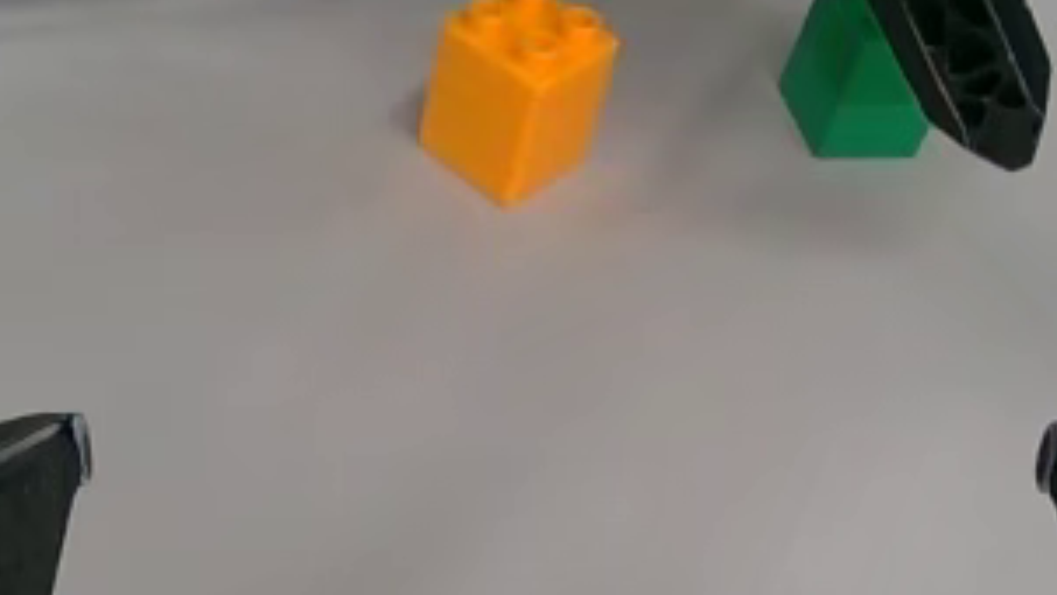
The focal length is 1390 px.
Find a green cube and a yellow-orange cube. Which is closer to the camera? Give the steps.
Green cube: pixel (845, 92), depth ≈ 34.8 cm
Yellow-orange cube: pixel (519, 82), depth ≈ 31.1 cm
Compare the depths: 31.1 < 34.8
Closer: yellow-orange cube
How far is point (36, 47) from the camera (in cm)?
34.8
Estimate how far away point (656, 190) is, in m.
0.346
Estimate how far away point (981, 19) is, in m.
0.292
